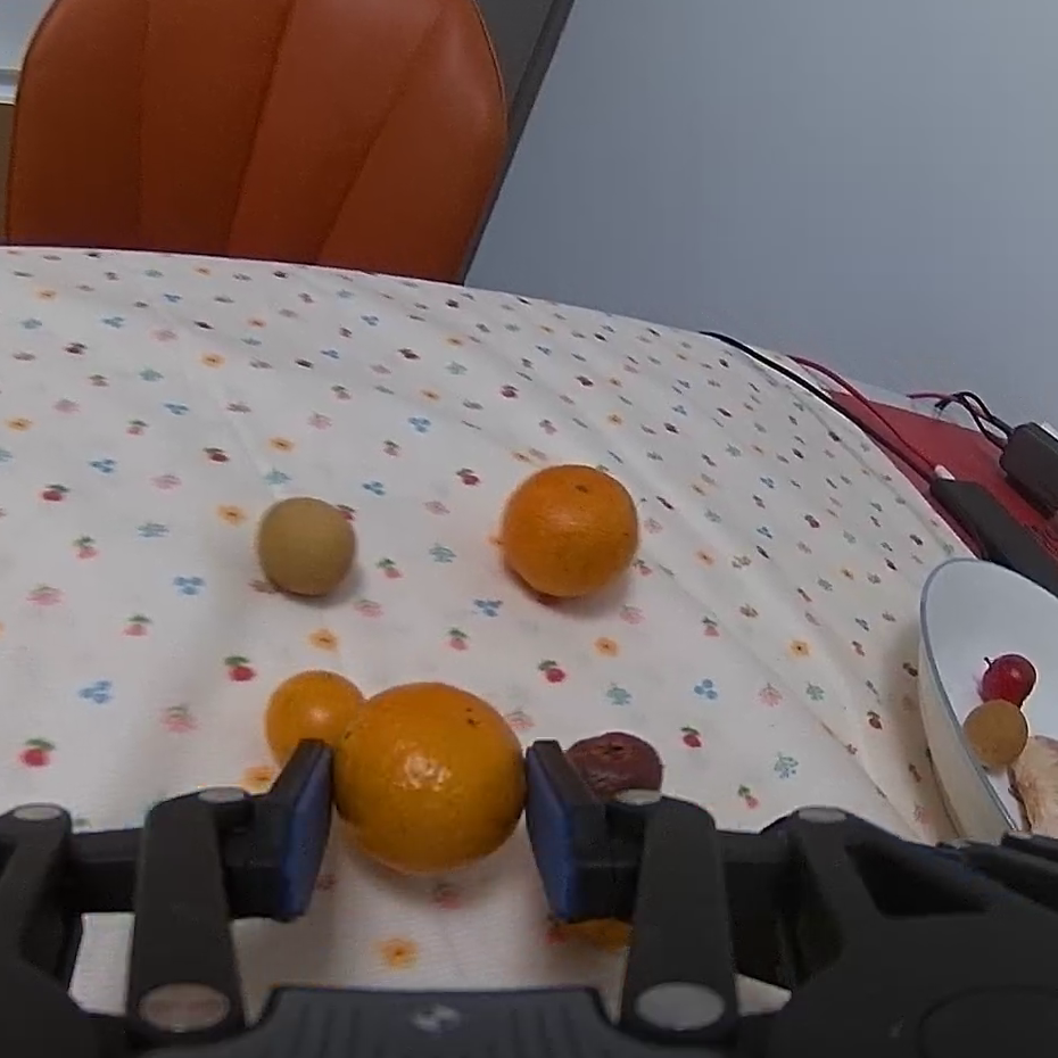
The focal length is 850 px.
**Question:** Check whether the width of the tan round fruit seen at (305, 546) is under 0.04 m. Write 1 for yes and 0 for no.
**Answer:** 1

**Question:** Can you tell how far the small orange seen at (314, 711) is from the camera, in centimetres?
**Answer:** 18.4 cm

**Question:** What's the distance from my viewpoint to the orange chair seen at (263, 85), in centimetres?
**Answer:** 76.4 cm

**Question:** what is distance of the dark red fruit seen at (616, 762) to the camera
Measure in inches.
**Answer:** 7.8 in

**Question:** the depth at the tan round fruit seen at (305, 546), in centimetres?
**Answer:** 22.6 cm

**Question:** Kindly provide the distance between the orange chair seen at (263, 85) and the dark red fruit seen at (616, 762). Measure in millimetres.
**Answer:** 811 mm

